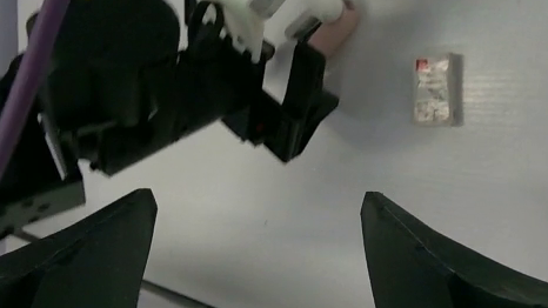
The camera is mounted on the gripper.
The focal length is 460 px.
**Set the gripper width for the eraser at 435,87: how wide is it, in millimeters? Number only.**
36

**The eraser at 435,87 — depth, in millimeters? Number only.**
343

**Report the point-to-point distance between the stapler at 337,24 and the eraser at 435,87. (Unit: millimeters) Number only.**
98

